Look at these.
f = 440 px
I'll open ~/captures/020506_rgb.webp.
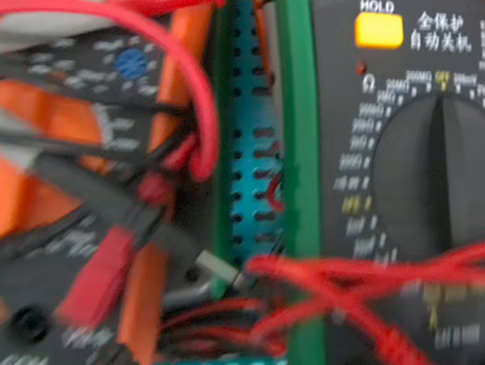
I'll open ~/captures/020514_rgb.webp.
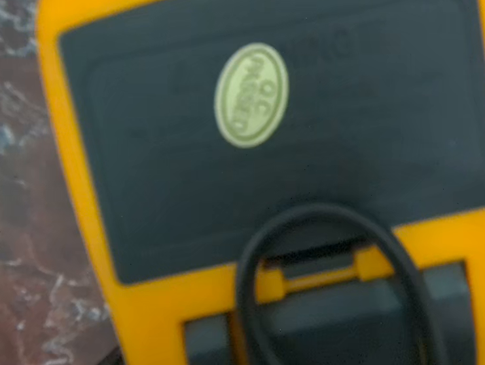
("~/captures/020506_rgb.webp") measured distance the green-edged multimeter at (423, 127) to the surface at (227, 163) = 3.8 in
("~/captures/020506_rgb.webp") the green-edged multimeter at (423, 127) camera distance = 4.2 in
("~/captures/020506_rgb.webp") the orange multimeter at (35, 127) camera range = 5.2 in
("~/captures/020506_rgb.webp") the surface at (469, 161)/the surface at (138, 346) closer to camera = the surface at (469, 161)
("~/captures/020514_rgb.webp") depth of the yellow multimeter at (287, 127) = 2.4 in
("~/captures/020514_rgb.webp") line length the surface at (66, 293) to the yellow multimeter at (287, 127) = 3.3 in
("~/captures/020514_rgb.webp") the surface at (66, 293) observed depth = 4.9 in
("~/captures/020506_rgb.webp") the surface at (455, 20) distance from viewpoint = 4.3 in
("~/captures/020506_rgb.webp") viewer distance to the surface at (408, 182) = 4.2 in
